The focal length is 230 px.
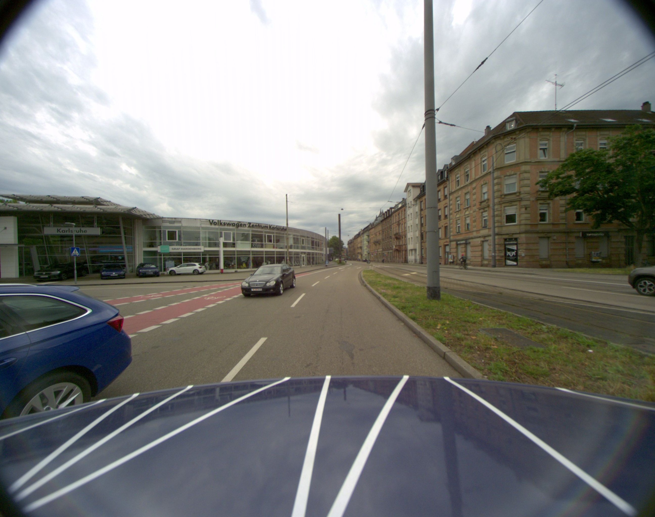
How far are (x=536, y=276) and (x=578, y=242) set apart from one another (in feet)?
46.2

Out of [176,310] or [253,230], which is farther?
[253,230]

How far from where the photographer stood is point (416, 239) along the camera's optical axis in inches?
2024

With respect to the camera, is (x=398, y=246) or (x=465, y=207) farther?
(x=398, y=246)

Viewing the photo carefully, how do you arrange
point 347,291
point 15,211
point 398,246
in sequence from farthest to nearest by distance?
point 398,246 → point 15,211 → point 347,291

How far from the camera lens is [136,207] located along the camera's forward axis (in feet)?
77.2

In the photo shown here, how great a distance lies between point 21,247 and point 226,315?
106 feet

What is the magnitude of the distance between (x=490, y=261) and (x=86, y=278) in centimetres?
4544

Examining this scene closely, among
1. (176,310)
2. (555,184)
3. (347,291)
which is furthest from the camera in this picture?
(555,184)

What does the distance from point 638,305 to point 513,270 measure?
59.7ft

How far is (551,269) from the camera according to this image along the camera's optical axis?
910 inches

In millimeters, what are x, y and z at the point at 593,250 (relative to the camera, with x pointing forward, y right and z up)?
(25380, 29265, 1177)

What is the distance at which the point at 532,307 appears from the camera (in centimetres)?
713

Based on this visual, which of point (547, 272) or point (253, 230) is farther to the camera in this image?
point (253, 230)

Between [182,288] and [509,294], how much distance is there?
18.4 metres

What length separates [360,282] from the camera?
1527 cm

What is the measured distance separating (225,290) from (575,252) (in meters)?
35.5

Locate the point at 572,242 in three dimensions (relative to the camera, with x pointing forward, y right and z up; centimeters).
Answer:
(2527, 2678, 203)

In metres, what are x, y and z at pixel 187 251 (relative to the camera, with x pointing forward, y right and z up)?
(29.70, -18.29, 1.20)

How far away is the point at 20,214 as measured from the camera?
78.2 feet

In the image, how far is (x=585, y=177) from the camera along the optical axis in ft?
61.3

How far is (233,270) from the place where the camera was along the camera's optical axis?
3260cm

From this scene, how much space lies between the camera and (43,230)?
2466cm
